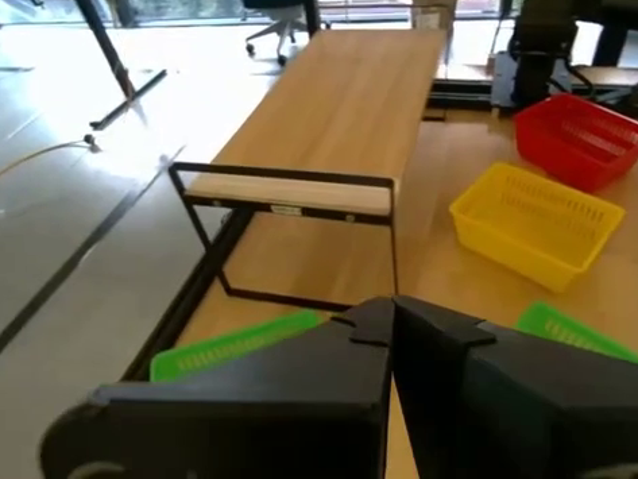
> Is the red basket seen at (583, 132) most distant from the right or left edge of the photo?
left
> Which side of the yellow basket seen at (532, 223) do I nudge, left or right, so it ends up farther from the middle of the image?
left
